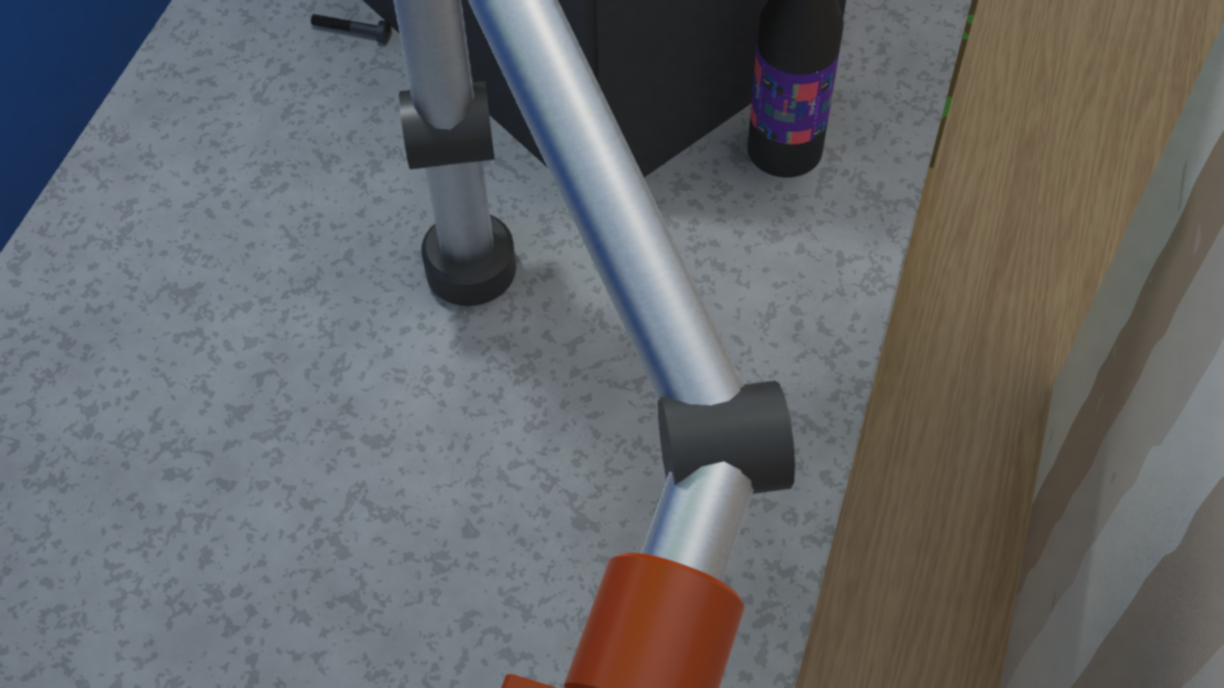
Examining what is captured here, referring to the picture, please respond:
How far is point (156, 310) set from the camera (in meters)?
1.066

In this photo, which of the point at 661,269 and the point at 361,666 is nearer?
the point at 661,269

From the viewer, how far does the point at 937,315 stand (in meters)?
1.929

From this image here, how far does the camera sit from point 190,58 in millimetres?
1204

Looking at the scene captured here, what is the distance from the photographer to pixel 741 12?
1.066 meters

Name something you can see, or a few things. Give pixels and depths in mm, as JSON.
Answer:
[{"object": "bolt", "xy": [355, 27], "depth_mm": 1203}]

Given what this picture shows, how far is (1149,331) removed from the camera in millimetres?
1296

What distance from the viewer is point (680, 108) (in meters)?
1.096

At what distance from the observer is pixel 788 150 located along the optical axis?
1.099 meters

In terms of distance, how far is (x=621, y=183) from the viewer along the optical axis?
0.677 meters

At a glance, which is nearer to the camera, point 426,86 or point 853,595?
point 426,86

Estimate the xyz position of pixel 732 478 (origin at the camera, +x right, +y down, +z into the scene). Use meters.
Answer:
(0.055, 0.061, 0.655)

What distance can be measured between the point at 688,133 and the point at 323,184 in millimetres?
289

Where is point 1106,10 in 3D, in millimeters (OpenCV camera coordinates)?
(768, -517, 2234)

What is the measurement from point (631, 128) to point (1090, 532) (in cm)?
60.4

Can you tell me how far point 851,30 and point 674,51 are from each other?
0.788 feet

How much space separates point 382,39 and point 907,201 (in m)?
0.452

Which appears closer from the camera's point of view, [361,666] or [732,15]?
[361,666]
